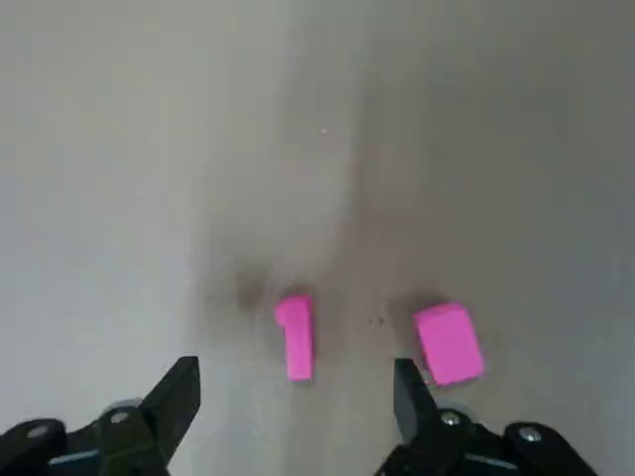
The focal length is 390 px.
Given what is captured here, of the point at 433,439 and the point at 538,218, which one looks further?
the point at 538,218

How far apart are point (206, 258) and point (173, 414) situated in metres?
0.082

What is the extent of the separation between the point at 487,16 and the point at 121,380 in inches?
9.65

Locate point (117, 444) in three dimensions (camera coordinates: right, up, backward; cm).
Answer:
(-4.5, -4.5, -8.5)

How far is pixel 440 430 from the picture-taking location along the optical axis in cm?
9.4

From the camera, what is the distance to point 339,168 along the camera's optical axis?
17.7 cm

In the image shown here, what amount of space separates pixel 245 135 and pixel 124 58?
0.066m

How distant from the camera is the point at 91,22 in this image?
174 millimetres

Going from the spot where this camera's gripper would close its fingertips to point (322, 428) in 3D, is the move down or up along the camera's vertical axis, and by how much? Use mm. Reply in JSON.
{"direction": "down", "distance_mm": 43}

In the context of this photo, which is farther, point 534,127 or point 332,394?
point 332,394

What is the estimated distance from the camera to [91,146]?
18.2cm

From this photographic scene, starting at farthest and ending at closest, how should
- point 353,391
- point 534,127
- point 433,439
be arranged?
point 353,391, point 534,127, point 433,439

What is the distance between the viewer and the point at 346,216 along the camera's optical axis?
180 millimetres

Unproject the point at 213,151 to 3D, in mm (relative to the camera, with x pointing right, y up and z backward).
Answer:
(-49, 43, -179)

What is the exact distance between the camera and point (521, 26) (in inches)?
6.48

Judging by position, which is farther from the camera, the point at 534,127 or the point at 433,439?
the point at 534,127

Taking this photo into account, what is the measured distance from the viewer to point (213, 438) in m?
0.198

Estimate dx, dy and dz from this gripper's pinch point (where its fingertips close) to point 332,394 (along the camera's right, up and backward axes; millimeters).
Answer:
(15, -25, -35)

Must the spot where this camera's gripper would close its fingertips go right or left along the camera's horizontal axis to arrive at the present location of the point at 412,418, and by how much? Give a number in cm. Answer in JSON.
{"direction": "right", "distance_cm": 3.5}

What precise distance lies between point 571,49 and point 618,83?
0.026 m

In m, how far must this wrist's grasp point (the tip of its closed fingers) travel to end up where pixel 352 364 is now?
0.042

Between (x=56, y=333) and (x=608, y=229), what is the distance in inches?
10.72

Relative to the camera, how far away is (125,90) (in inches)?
6.99

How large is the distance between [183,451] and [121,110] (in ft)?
0.572

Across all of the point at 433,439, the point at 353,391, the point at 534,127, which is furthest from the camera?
the point at 353,391

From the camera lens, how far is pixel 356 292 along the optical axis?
0.184m

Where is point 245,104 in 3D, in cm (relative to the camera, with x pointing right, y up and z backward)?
(-3.4, 6.4, -17.6)
